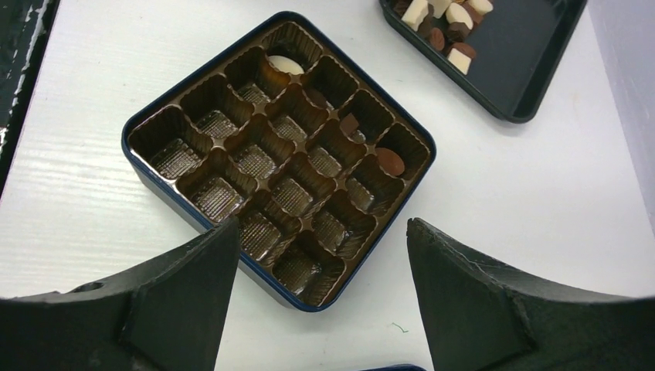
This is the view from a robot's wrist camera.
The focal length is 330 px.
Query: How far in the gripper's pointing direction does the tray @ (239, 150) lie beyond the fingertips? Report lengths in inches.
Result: Along the gripper's pointing direction, the tray @ (239, 150) lies ahead of the fingertips by 4.8 inches.
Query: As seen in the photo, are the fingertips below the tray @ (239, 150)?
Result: Yes.
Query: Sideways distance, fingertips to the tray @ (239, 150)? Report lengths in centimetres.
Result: I need to move sideways to line up with the tray @ (239, 150), and the move is 7.2 centimetres to the left.
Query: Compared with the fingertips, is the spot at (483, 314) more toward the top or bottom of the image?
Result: The spot at (483, 314) is nearer the bottom of the image than the fingertips.
